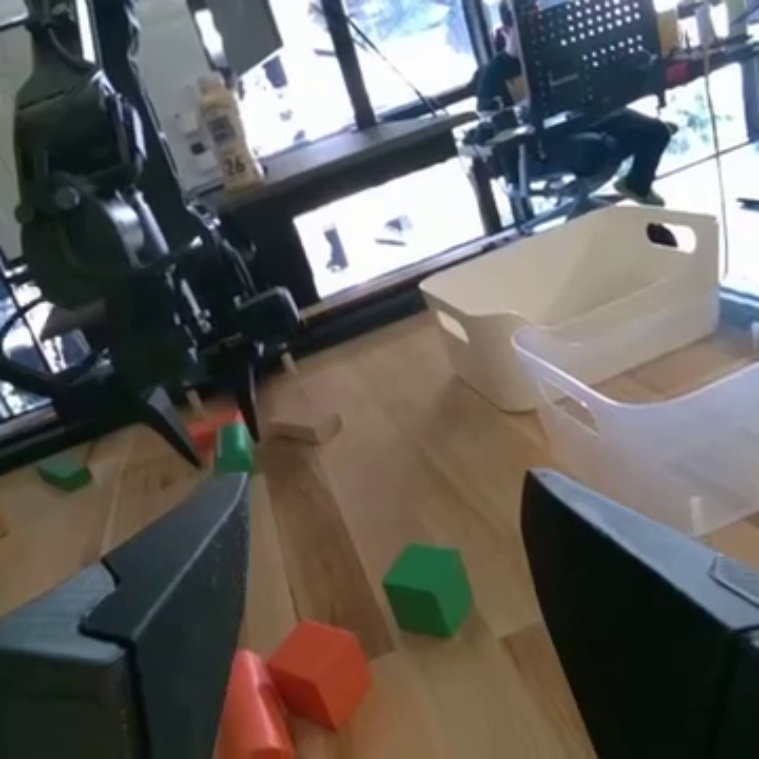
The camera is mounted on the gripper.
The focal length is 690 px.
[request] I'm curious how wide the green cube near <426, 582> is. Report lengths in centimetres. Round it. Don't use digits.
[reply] Five centimetres
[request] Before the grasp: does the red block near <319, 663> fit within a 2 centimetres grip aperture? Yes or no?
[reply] No
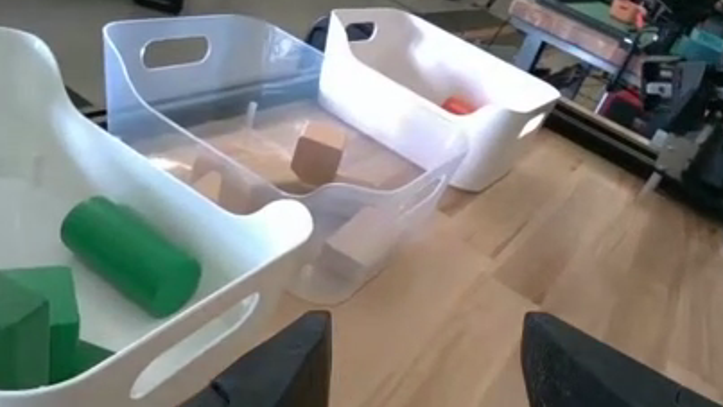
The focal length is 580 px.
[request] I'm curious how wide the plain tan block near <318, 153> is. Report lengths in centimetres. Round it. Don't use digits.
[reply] Three centimetres
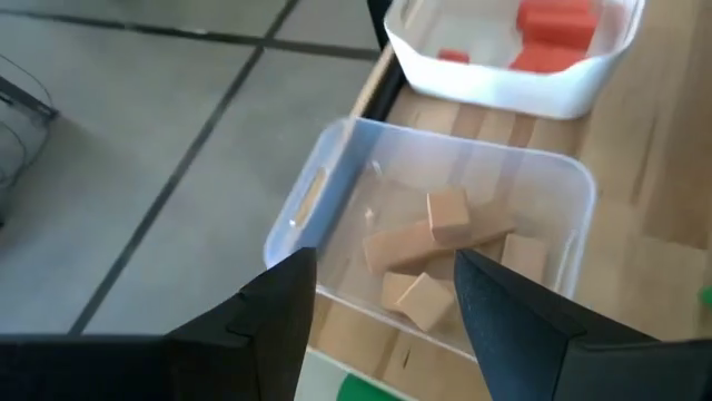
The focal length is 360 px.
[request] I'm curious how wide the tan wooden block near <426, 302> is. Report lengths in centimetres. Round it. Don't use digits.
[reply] Three centimetres
